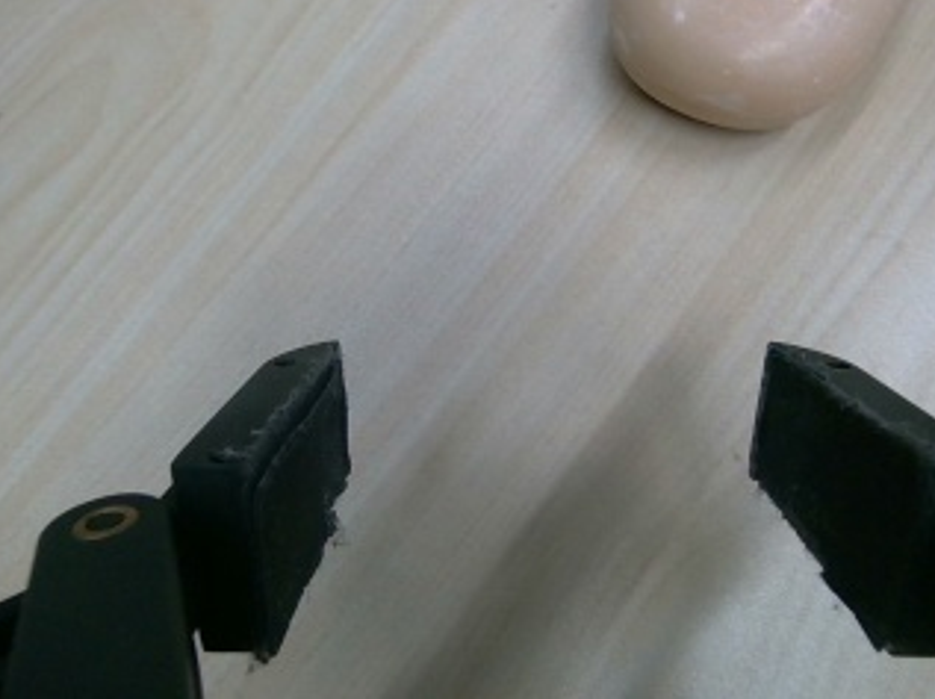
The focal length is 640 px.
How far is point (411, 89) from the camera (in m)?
0.148
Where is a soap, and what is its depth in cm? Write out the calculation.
Position in the image: (747, 51)
Edge pixels: (617, 60), (868, 60)
Apparent size = 868 - 617 = 251 px
True size ≈ 4.9 cm
Depth = focal length × true size / apparent size = 640 × 4.9 / 251 = 12.5 cm
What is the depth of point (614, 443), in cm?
13.0
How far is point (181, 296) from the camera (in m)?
0.141
